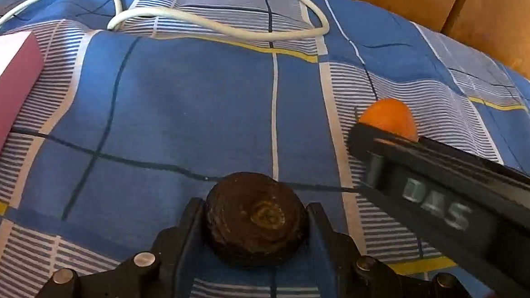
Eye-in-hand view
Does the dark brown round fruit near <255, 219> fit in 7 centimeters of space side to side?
Yes.
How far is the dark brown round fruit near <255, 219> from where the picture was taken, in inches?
3.9 inches, roughly.
